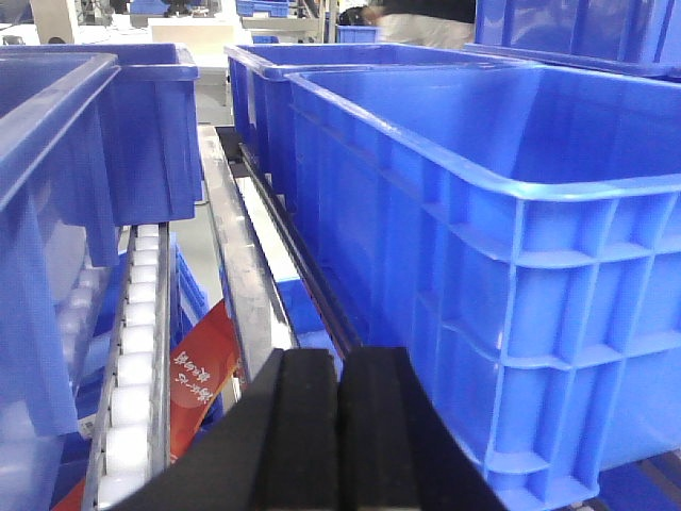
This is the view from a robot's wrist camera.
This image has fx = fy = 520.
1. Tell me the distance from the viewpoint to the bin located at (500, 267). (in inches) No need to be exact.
The depth is 8in.
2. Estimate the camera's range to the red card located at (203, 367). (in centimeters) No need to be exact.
86cm, roughly.
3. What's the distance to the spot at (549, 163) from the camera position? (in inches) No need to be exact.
The camera is 24in from the spot at (549, 163).
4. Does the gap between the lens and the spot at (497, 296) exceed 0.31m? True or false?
False.
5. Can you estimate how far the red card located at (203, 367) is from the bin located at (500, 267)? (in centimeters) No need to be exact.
73cm or so.
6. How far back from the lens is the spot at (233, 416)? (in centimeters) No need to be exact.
Approximately 9cm.
